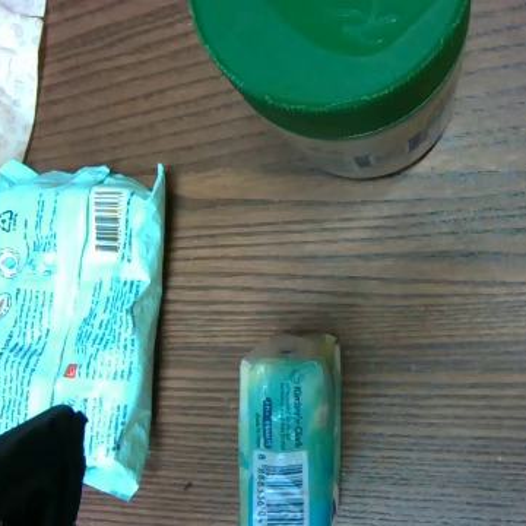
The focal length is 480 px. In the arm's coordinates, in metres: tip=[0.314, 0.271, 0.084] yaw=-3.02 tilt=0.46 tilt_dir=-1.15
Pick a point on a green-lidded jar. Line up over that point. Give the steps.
Green-lidded jar: pixel (342, 66)
Going straight down, the gripper lands at: (368, 353)
Gap right in the image ≈ 0.000 m
Gap up in the image ≈ 0.078 m
Image right, in the arm's axes = (cos(yaw), sin(yaw)) = (cos(-3.02), sin(-3.02)) = (-0.993, -0.121)
Image up, in the arm's axes = (-sin(yaw), cos(yaw)) = (0.121, -0.993)
Move = gap right × image right + gap up × image up = 0.000 × (-0.993, -0.121) + 0.078 × (0.121, -0.993) = (0.009, -0.077) m
Target = tip + move = (0.314, 0.271) + (0.009, -0.077) = (0.323, 0.194) m
Length of the move = √(0.009² + (-0.077)²) = 0.078 m
Lined up to begin with (within 0.02 m)? 0.078 ≥ 0.02, so no
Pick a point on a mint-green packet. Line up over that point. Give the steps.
Mint-green packet: pixel (290, 370)
Going straight down, the gripper lands at: (368, 353)
Gap right in the image ≈ -0.019 m
Gap up in the image ≈ 0.002 m
Image right, in the arm's axes = (cos(yaw), sin(yaw)) = (cos(-3.02), sin(-3.02)) = (-0.993, -0.121)
Image up, in the arm's axes = (-sin(yaw), cos(yaw)) = (0.121, -0.993)
Move = gap right × image right + gap up × image up = -0.019 × (-0.993, -0.121) + 0.002 × (0.121, -0.993) = (0.019, 0.000) m
Target = tip + move = (0.314, 0.271) + (0.019, 0.000) = (0.333, 0.271) m
Length of the move = √(0.019² + 0.000²) = 0.019 m
Lined up to begin with (within 0.02 m)? 0.019 < 0.02, so yes
